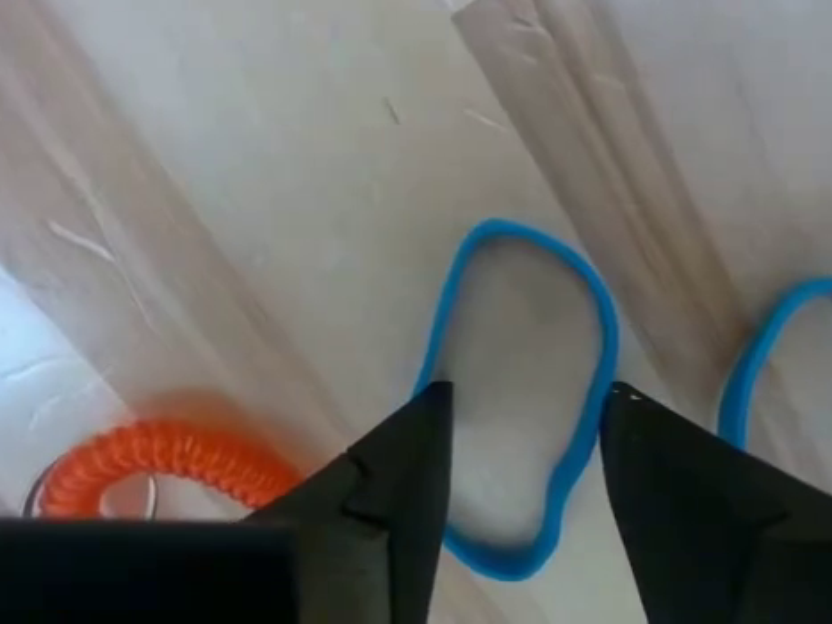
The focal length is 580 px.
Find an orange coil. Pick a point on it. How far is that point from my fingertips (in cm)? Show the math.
Where the fingertips would meet: at (527, 404), depth: about 10.9 cm
Orange coil: at (155, 464), depth: about 10.0 cm
Forward = object depth - fingertip depth = 10.0 - 10.9 = -0.9 cm
Right of the fingertips: about -6.6 cm
Down from the fingertips: about 0.9 cm
Total distance = sqrt(forward^2 + right^2 + down^2) = sqrt((-0.9)^2 + (-6.6)^2 + 0.9^2) = 6.7 cm
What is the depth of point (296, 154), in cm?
8.8
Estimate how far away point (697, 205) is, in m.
0.090
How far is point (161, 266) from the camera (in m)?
0.093
